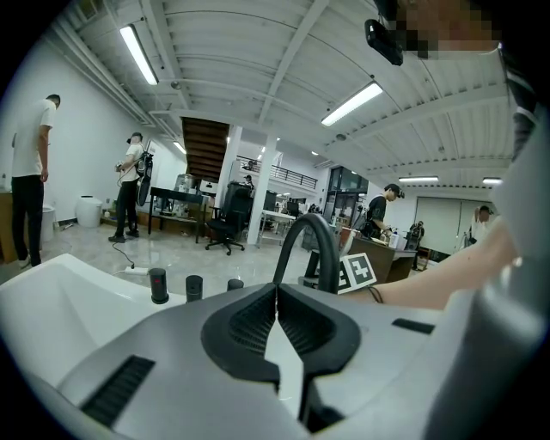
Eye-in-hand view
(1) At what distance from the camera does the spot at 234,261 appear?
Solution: ~1.86 meters
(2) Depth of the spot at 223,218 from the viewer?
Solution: ~2.83 meters
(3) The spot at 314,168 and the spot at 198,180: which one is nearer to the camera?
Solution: The spot at 198,180
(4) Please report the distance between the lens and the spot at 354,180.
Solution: ~4.85 meters
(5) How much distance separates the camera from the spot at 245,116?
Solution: ~2.43 meters
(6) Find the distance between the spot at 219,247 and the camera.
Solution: ~2.30 meters
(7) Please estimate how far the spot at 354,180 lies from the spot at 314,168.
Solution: ~1.78 meters
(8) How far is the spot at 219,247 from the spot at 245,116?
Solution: ~2.87 meters
